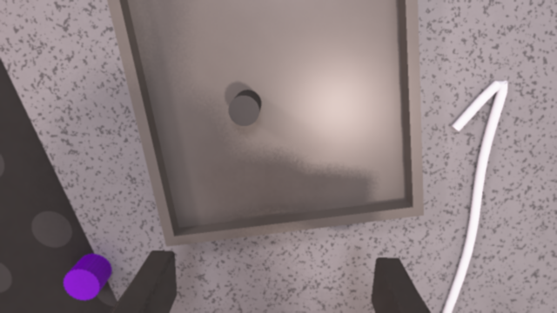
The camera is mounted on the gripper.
I'd like to know which is nearer the camera: the tray @ (306,126) or the cap @ (244,108). Use a full sentence. -> Comparing how far the tray @ (306,126) and the cap @ (244,108) are from the camera, the nearer is the cap.
what depth is the point at (534,3) at
[millimeters] Use a full sentence. -> Along the camera's viewing axis, the point at (534,3) is 191 mm out.
Estimate the distance between the camera and the point at (305,19). [millimeters] Use a full sentence. -> From where the picture was taken, the point at (305,19) is about 190 mm away.
